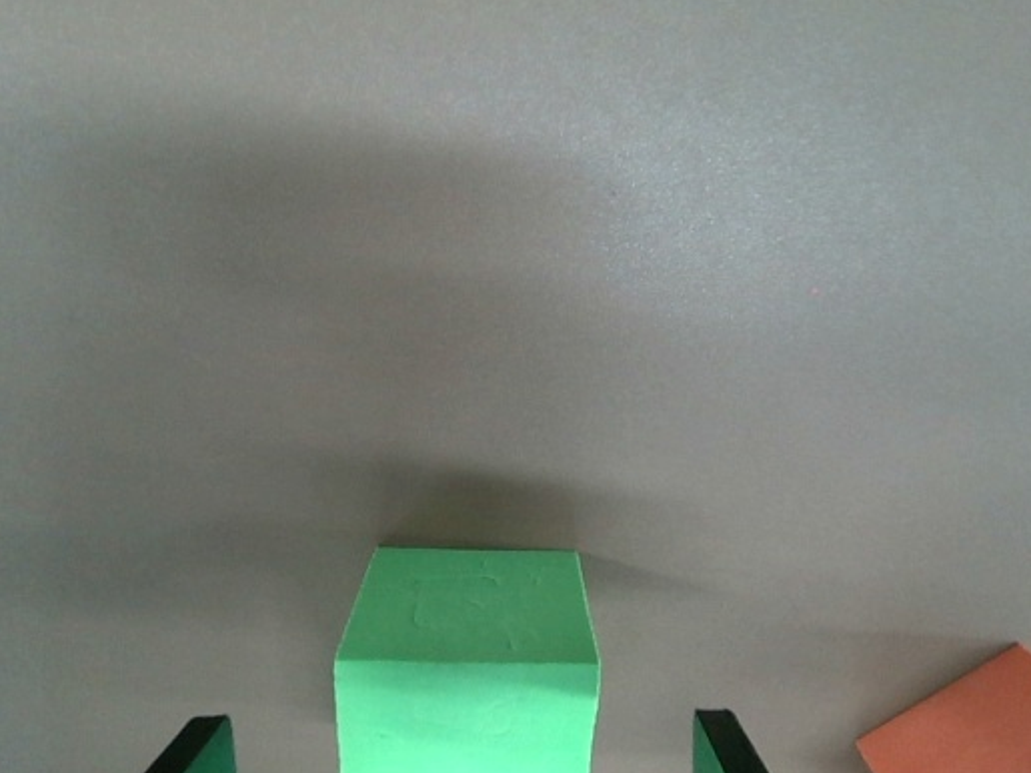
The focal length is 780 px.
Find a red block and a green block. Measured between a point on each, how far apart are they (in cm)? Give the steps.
Red block: pixel (1001, 759), depth: about 21.5 cm
Green block: pixel (467, 659), depth: about 17.9 cm
Gap in the image plane: about 15.2 cm
Depth gap = 21.5 - 17.9 = 3.6 cm
Total distance = sqrt(gap in the image plane^2 + depth gap^2) = sqrt(15.2^2 + 3.6^2) = 15.6 cm
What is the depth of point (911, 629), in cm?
23.9
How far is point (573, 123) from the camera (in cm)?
19.4
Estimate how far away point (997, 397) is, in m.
0.216
